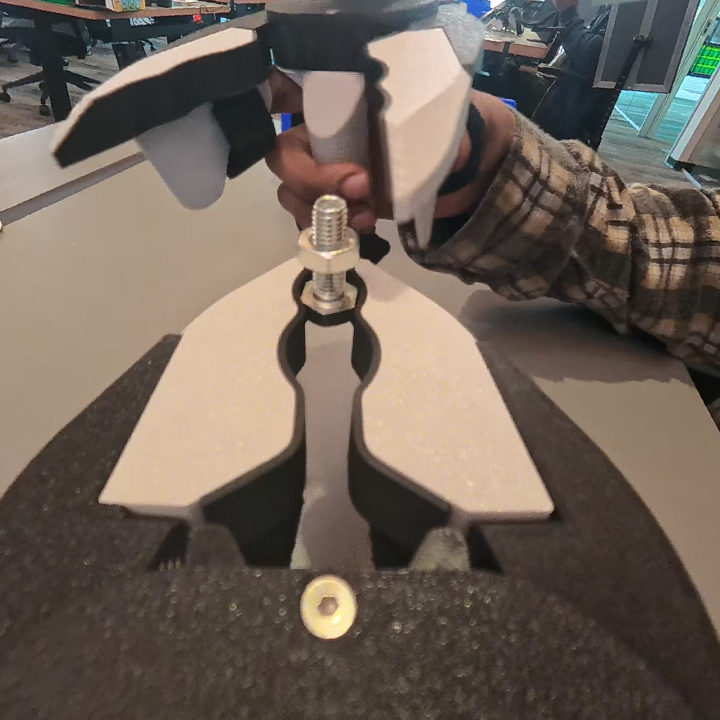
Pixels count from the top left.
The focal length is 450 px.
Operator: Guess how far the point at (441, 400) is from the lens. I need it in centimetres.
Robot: The camera sees the point at (441, 400) at a depth of 8.3 centimetres.
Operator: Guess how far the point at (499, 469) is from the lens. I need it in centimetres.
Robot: The camera sees the point at (499, 469) at a depth of 7.4 centimetres.
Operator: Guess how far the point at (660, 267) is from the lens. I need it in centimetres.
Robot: The camera sees the point at (660, 267) at a depth of 31.8 centimetres.
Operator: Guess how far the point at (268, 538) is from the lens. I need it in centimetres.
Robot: The camera sees the point at (268, 538) at a depth of 21.7 centimetres.
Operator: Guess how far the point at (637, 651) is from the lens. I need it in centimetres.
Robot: The camera sees the point at (637, 651) at a depth of 5.7 centimetres.
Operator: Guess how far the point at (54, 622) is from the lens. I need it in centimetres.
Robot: The camera sees the point at (54, 622) at a depth of 5.0 centimetres.
